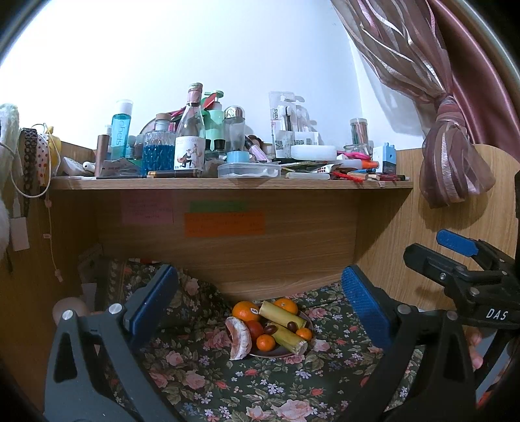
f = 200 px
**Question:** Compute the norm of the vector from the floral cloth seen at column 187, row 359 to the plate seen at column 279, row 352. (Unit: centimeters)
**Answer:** 18.0cm

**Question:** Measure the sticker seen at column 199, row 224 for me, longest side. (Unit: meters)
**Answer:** 0.208m

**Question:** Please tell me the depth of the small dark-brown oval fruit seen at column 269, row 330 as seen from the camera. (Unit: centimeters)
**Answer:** 34.9cm

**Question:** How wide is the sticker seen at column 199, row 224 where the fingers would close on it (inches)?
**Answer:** 2.4in

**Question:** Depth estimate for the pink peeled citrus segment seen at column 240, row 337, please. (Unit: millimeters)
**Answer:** 315mm

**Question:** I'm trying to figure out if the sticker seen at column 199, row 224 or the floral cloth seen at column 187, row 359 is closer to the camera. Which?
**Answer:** the floral cloth

